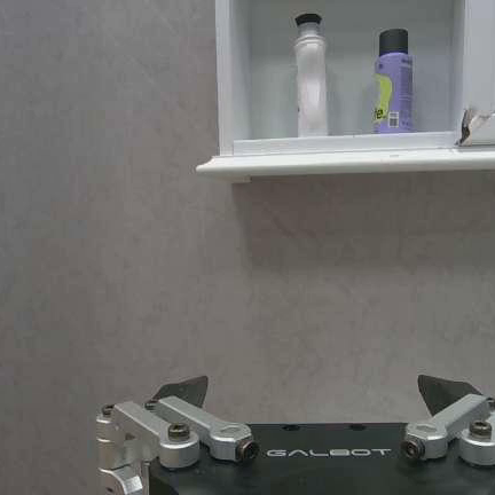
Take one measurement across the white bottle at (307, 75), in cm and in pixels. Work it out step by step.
True size ≈ 3.6 cm
Endpoints: (295, 75), (325, 75)
Apparent size = 325 - 295 = 30 px
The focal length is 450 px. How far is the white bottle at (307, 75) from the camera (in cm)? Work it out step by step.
Depth = focal length * true size / apparent size = 450 * 3.6 / 30 = 54.0 cm
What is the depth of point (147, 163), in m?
0.65
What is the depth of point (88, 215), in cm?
67.5
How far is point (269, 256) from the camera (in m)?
0.64
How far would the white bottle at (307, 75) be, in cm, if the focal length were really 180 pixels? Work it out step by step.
Depth = focal length * true size / apparent size = 180 * 3.6 / 30 = 21.6 cm
